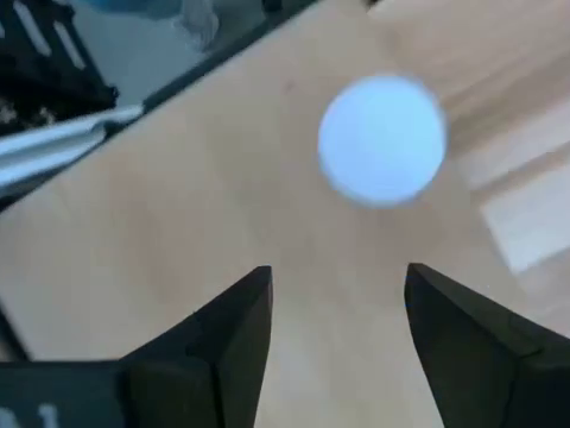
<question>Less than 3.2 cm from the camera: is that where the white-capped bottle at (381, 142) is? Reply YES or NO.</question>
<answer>NO</answer>
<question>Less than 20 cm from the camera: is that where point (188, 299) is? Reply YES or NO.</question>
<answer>YES</answer>
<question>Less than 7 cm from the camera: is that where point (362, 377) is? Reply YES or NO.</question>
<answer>NO</answer>
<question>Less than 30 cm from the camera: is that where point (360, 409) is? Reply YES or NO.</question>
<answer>YES</answer>
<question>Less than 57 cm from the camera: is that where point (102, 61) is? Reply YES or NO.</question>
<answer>YES</answer>
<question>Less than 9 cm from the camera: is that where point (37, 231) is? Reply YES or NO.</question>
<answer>NO</answer>
